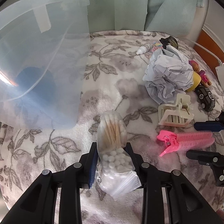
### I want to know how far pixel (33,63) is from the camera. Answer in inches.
Its depth is about 2.1 in.

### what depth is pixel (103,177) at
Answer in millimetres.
About 79 mm.

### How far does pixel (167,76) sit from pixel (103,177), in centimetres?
~12.6 cm

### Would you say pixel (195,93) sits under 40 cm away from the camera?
Yes.

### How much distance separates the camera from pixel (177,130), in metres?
Estimated at 0.142 m.

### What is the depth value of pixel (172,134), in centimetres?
It's about 12.0 cm away.

